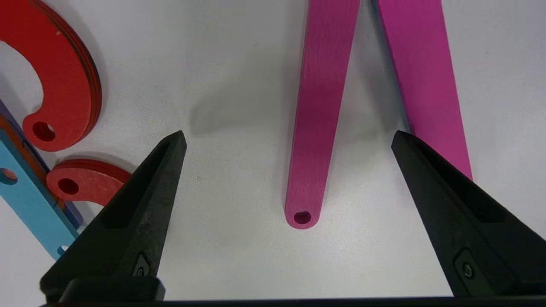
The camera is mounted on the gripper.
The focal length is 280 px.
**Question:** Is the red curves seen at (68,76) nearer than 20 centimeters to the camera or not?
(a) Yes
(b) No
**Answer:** (a)

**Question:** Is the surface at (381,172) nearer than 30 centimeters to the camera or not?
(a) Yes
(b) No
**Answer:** (a)

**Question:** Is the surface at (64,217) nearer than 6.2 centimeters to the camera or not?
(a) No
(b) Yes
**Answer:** (a)

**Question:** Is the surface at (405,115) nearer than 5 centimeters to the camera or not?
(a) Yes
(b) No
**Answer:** (b)

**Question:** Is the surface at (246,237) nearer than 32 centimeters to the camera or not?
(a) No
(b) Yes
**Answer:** (b)

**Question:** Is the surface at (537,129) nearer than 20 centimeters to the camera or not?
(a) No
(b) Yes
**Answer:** (b)

